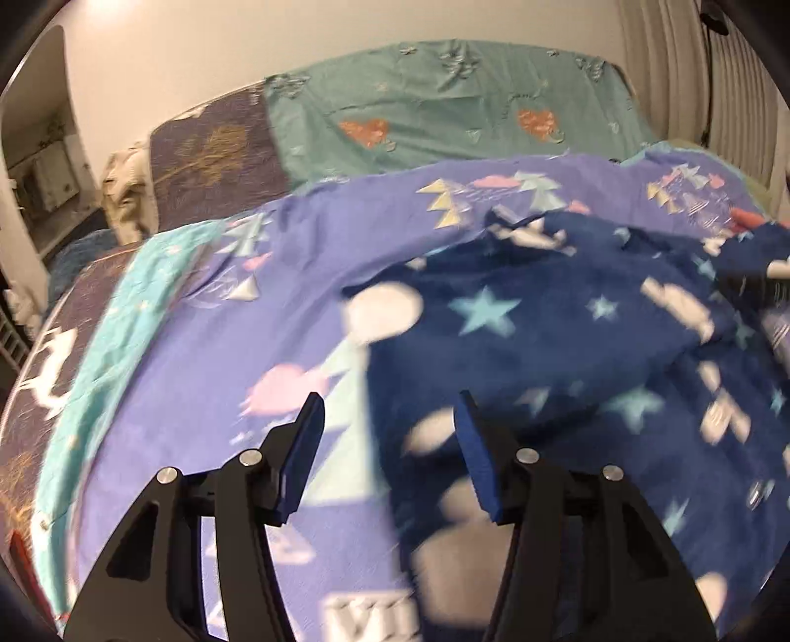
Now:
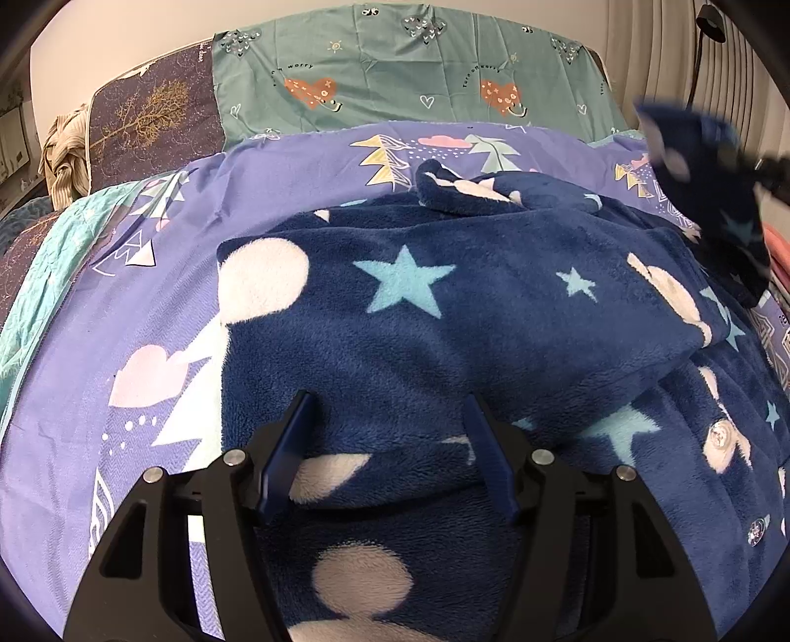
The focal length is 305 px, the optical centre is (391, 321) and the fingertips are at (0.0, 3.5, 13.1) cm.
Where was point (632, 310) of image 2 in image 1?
[644, 322]
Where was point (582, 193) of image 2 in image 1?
[612, 229]
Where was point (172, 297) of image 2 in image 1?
[296, 326]
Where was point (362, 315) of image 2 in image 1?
[456, 337]
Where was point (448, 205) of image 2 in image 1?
[511, 253]
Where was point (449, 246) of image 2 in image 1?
[515, 286]
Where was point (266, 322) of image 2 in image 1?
[391, 344]
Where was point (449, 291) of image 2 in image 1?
[515, 317]
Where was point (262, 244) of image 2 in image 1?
[379, 289]
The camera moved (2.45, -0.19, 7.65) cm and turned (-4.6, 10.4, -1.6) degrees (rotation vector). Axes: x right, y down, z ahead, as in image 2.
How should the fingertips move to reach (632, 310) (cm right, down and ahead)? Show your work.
Match in image 1: (644, 322)
Lens distortion: too large to triangulate
Estimated depth ≈ 13.3 cm
Right of the camera ≈ 13.7 cm
Down from the camera ≈ -0.6 cm
From the fingertips = (right, down, depth) − fingertips = (13.7, -0.6, 13.3) − (0.0, 3.5, 13.1) = (13.7, -4.1, 0.2) cm
Between the fingers? no
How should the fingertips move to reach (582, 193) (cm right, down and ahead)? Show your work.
Match in image 1: (612, 229)
Lens distortion: too large to triangulate
Estimated depth ≈ 23.7 cm
Right of the camera ≈ 18.7 cm
Down from the camera ≈ -12.6 cm
From the fingertips = (right, down, depth) − fingertips = (18.7, -12.6, 23.7) − (0.0, 3.5, 13.1) = (18.7, -16.1, 10.6) cm
Between the fingers? no
